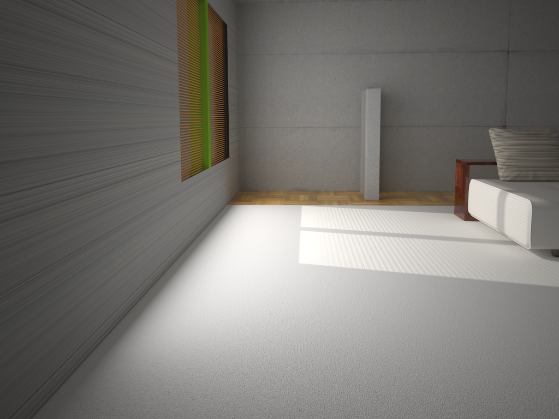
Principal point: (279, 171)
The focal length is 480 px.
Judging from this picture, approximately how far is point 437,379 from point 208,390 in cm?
109

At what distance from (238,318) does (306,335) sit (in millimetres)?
479

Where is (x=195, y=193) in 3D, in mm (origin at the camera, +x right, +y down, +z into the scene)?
(-873, 239, 4997)

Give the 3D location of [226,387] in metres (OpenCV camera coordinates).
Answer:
(-0.25, 1.01, 2.25)

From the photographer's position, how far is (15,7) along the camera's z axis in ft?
6.26

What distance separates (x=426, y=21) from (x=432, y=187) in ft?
9.07

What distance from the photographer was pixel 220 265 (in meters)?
4.11

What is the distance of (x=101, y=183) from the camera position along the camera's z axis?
2707mm

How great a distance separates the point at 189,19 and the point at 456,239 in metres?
3.59

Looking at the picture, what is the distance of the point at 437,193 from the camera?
7884 mm

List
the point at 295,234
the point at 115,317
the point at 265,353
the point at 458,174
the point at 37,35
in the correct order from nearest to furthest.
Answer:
the point at 37,35 → the point at 265,353 → the point at 115,317 → the point at 295,234 → the point at 458,174

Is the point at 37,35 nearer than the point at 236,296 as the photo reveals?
Yes

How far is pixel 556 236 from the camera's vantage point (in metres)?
4.20

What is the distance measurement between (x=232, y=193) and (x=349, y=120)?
7.71 ft

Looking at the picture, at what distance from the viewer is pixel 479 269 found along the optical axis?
396 cm

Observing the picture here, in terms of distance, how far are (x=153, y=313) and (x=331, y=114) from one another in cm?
563

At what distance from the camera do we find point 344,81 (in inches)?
318

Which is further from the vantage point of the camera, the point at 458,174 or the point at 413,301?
the point at 458,174

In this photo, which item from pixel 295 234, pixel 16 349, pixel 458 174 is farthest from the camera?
pixel 458 174

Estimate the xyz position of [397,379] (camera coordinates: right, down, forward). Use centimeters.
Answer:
(56, 100, 231)

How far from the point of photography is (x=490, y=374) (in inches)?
92.5

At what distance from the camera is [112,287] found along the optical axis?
2867 millimetres

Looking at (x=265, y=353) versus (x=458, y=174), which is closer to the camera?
(x=265, y=353)
